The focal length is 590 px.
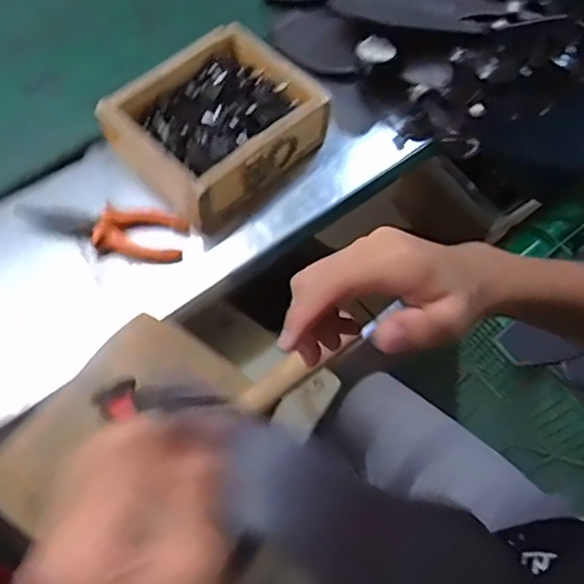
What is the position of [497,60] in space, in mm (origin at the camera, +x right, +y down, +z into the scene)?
(212, -238, 610)

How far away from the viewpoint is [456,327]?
0.32 meters

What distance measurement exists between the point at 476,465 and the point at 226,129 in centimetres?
48.0

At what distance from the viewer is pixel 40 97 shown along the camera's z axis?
0.72 m

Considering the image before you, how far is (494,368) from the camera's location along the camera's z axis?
887 millimetres

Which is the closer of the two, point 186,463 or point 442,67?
point 186,463

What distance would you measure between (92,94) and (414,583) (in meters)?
0.68

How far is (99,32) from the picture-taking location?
70.8 centimetres

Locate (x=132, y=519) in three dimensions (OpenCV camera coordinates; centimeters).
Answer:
(-6.2, 8.9, 22.9)

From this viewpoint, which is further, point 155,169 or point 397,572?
point 155,169

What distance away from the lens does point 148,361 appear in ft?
1.58

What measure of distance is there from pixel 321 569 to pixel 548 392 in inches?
26.05

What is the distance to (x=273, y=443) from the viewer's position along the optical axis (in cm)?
26.2

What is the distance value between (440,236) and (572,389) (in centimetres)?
86.6

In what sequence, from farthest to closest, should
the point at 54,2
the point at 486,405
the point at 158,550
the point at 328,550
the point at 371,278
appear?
the point at 486,405 > the point at 54,2 > the point at 371,278 > the point at 328,550 > the point at 158,550

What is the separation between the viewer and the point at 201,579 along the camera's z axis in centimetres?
23.1

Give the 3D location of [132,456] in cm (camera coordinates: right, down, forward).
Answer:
(-6.5, 6.7, 24.0)

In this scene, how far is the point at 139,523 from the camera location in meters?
0.23

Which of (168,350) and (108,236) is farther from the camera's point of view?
(108,236)

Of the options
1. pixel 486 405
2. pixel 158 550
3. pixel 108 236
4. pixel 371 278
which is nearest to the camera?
pixel 158 550

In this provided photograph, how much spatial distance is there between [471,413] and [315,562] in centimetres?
79.7

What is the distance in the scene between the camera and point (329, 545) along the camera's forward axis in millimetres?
253

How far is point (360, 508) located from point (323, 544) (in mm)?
23
